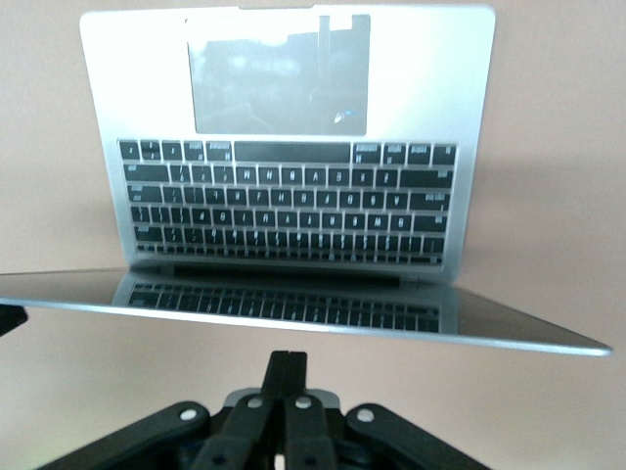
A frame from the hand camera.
Query: More than 7 cm wide: is that true of the keyboard at (x=320, y=201)?
Result: Yes.
Query: camera to the laptop at (x=290, y=149) distance pls
Result: 29.8 cm.
Query: From where this photo was taken, how far away is the keyboard at (x=320, y=201)?
Result: 31.1 cm.
